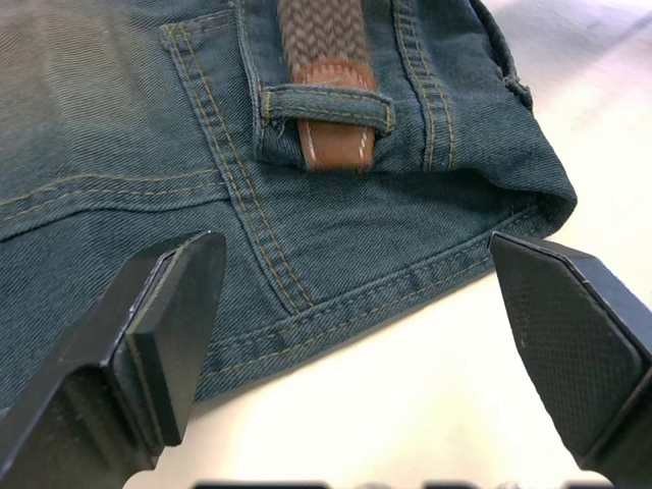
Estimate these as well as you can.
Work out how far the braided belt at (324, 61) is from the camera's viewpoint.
around 14.7 cm
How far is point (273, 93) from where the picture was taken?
around 13.3 cm
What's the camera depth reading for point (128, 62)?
around 15.3 cm
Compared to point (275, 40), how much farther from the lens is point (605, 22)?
around 12.6 cm
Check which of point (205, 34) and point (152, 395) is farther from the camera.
point (205, 34)
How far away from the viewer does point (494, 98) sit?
around 16.3 cm
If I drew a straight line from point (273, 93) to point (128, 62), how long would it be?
around 6.5 cm
